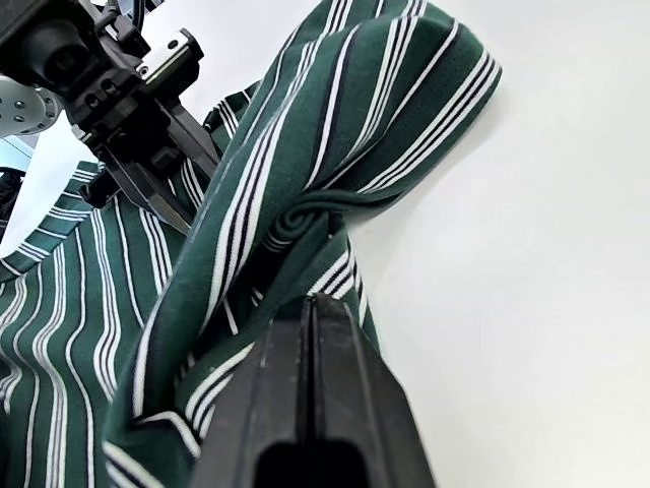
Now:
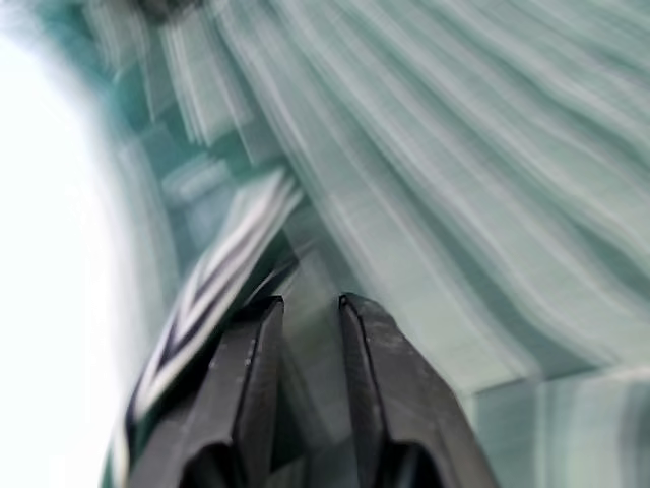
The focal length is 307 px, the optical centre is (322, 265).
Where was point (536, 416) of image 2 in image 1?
out of view
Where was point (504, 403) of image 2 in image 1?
out of view
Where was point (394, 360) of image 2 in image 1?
on the gripper
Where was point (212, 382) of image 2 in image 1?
on the gripper
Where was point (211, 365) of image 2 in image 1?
on the gripper
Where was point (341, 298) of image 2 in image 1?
on the gripper
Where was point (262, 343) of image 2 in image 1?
on the gripper
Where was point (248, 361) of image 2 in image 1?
on the gripper
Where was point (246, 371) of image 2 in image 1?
on the gripper
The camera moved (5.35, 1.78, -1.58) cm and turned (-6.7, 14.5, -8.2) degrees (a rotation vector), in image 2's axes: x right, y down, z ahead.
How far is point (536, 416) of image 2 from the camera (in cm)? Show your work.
Match in image 1: out of view, so can't triangulate
Depth by eye: about 9.4 cm
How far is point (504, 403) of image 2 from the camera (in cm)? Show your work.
Match in image 1: out of view, so can't triangulate
Depth by eye: about 9.6 cm
